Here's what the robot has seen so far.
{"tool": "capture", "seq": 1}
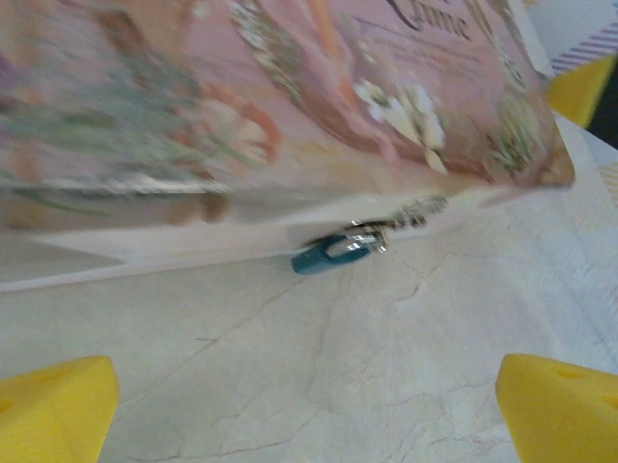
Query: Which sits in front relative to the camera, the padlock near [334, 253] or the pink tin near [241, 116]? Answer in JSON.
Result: {"result": "pink tin"}
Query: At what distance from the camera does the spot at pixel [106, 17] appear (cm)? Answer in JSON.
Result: {"result_cm": 6.4}
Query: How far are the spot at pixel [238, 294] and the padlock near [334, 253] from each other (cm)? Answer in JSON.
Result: {"result_cm": 5.1}
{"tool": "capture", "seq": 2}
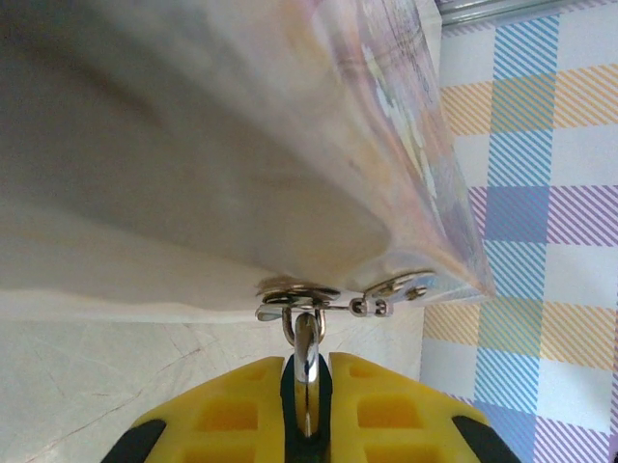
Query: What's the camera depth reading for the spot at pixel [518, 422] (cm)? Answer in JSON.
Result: {"result_cm": 58.5}
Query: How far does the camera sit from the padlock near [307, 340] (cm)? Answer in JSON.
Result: {"result_cm": 7.5}
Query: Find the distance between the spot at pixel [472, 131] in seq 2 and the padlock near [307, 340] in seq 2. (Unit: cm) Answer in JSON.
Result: {"result_cm": 65.8}
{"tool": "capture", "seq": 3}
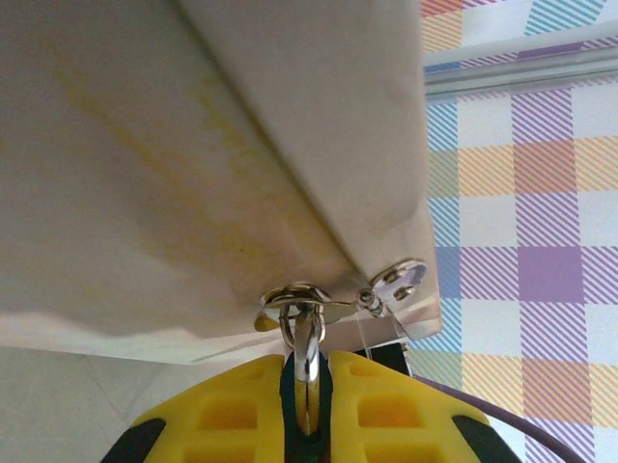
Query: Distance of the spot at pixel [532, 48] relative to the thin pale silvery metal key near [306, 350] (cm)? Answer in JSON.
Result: {"result_cm": 73.1}
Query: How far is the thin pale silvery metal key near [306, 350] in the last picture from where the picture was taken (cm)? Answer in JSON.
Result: {"result_cm": 7.1}
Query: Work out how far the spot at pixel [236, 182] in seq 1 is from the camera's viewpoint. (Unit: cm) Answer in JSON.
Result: {"result_cm": 7.0}
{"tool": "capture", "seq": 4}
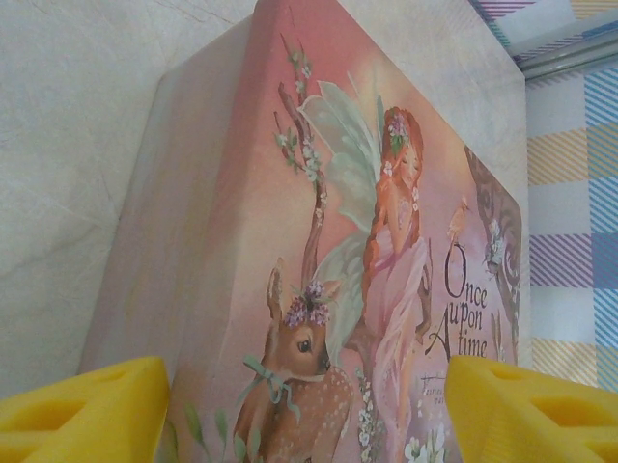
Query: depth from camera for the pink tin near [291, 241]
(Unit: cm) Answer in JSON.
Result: {"result_cm": 10.5}
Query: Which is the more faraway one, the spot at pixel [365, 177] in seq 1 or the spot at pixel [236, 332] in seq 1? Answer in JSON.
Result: {"result": "spot at pixel [236, 332] in seq 1"}
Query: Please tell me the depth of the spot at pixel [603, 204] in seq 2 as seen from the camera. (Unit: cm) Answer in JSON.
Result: {"result_cm": 54.1}
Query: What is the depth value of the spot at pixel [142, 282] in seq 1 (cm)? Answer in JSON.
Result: {"result_cm": 13.8}
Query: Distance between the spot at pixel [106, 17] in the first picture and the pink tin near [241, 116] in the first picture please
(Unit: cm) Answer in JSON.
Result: {"result_cm": 2.8}
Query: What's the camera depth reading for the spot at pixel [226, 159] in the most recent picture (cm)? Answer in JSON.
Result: {"result_cm": 10.0}
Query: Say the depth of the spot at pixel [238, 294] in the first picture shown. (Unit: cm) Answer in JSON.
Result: {"result_cm": 15.8}
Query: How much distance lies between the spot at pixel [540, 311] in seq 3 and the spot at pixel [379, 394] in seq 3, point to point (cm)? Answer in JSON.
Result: {"result_cm": 64.2}
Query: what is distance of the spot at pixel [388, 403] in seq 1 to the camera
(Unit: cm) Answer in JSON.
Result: {"result_cm": 18.6}
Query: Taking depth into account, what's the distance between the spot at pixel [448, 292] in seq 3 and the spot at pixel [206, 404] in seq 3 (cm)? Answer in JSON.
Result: {"result_cm": 63.6}
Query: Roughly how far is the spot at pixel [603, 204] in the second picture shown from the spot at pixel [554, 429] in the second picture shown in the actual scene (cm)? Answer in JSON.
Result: {"result_cm": 34.1}
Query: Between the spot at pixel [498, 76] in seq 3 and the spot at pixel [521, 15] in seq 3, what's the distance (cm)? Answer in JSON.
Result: {"result_cm": 11.8}
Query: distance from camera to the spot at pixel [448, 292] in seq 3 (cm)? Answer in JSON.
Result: {"result_cm": 64.4}
